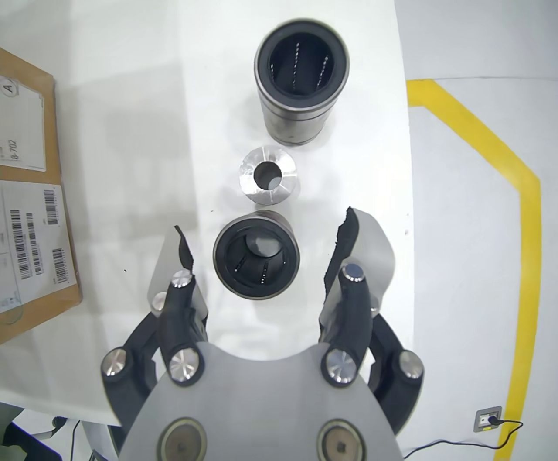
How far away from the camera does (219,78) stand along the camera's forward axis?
17.6 centimetres

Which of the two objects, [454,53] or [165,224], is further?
[454,53]

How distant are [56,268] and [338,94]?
26.8cm

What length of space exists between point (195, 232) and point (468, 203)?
0.960m

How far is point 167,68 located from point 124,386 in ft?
0.745

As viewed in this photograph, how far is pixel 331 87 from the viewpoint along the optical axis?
0.106m

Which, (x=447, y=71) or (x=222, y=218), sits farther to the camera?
(x=447, y=71)

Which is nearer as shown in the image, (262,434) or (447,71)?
(262,434)

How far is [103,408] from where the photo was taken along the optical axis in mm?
224

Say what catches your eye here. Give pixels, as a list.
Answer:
- black cable (457, 445)
- floor socket (488, 421)

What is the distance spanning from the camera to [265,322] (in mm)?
196

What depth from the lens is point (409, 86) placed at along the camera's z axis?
70.9 cm

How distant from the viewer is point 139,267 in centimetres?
20.1

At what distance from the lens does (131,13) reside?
174mm

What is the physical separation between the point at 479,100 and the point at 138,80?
42.23 inches

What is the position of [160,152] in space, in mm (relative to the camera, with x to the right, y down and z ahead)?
(-101, -65, 187)

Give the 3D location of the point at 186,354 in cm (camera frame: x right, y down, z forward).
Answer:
(-2.5, 3.9, 6.0)

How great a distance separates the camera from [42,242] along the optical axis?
17.1 cm
